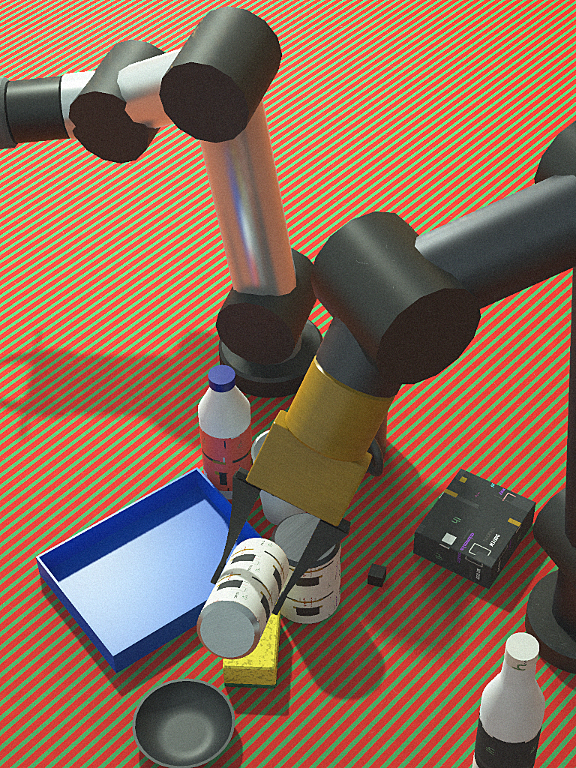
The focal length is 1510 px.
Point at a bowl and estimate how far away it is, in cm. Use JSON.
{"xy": [183, 723], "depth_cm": 156.6}
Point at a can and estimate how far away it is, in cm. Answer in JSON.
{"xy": [243, 599], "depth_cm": 121.9}
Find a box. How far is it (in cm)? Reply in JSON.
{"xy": [474, 528], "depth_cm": 169.0}
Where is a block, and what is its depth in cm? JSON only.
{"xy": [376, 575], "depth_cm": 167.7}
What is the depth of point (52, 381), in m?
1.92
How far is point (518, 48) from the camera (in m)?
2.41
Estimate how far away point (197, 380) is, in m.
1.91
